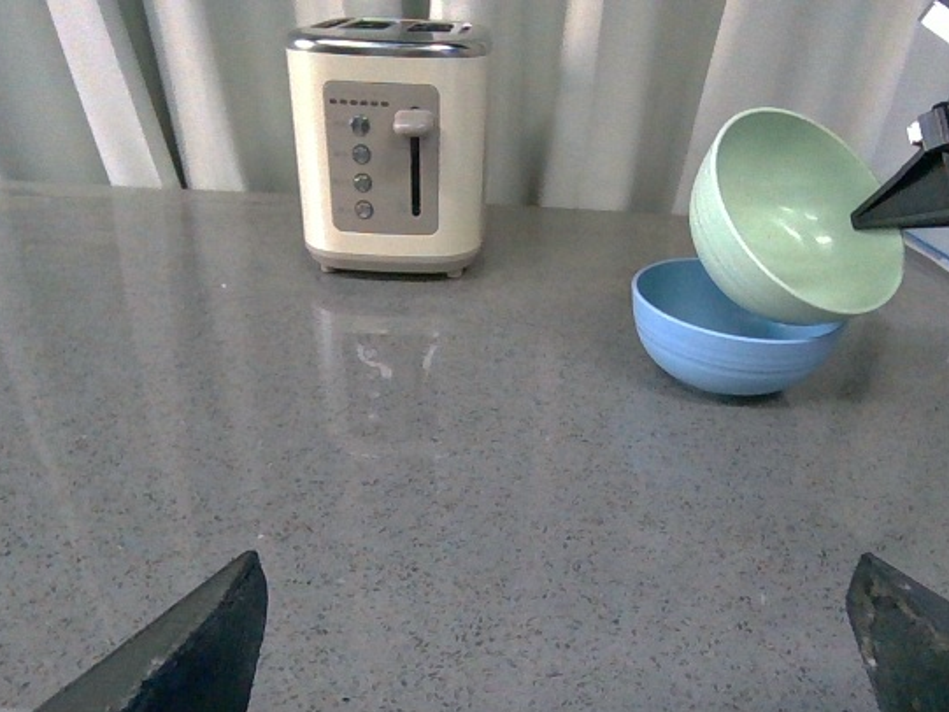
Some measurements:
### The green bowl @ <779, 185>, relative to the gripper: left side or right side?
Right, as far as I can tell.

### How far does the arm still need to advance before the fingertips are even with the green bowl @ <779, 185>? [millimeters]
Approx. 399 millimeters.

